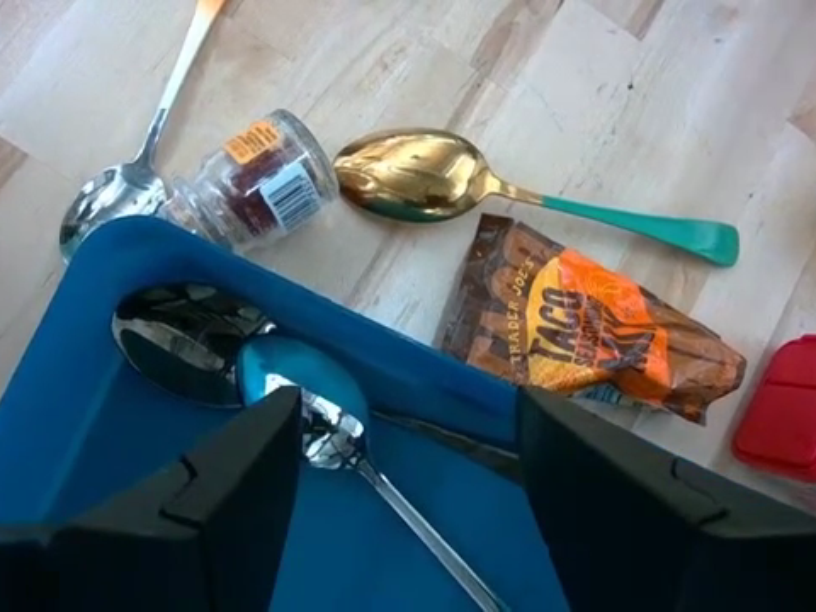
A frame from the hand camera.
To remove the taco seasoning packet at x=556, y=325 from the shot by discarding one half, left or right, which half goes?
right
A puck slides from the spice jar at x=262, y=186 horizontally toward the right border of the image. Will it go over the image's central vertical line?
yes
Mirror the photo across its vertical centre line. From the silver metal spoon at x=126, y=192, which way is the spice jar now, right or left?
left
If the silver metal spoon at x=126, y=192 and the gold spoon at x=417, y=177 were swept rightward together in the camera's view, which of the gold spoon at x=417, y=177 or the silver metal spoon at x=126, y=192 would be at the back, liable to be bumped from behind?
the silver metal spoon
